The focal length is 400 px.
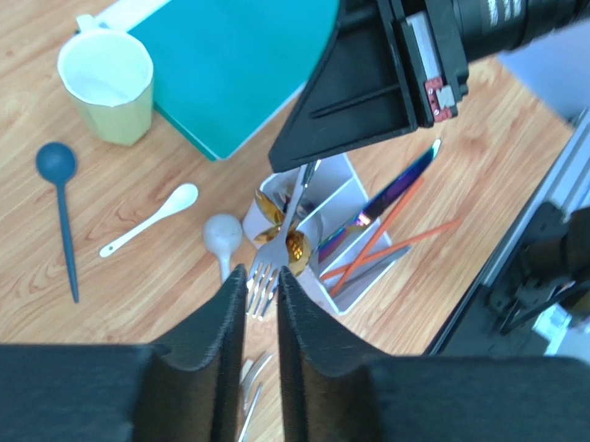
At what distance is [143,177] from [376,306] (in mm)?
319

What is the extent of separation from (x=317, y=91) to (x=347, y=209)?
0.742 ft

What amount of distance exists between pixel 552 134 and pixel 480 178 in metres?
0.17

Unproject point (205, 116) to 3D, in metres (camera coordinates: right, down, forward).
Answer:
(-0.108, -0.126, 0.474)

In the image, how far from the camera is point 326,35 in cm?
54.7

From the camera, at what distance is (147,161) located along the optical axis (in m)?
0.46

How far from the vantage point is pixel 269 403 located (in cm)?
43.0

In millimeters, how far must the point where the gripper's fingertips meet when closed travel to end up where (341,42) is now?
132

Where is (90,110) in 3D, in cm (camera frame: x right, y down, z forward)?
(-19.2, -10.3, 35.9)

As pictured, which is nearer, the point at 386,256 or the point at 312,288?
the point at 312,288

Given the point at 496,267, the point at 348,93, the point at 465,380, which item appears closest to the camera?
the point at 465,380

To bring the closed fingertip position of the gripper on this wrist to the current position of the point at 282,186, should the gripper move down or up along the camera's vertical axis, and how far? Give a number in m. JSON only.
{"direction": "up", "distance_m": 0.051}

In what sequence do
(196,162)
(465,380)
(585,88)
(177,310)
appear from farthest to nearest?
(585,88), (196,162), (177,310), (465,380)

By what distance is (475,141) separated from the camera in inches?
23.96

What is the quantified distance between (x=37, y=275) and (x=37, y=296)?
0.073 ft

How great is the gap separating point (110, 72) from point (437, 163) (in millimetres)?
438

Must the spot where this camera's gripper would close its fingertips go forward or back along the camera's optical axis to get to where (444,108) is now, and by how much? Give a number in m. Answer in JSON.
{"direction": "forward", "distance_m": 0.043}

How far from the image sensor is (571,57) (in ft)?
2.18

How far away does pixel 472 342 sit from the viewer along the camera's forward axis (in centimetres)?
51.7

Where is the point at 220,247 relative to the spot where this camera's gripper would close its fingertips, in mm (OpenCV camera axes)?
(-70, 9, 289)

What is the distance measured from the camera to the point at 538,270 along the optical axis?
0.54 m

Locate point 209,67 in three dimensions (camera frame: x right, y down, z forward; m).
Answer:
(-0.107, -0.192, 0.493)

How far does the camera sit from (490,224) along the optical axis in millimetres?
576

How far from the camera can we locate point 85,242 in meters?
0.42

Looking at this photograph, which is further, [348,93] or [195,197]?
[195,197]

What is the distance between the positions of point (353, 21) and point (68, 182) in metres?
0.37
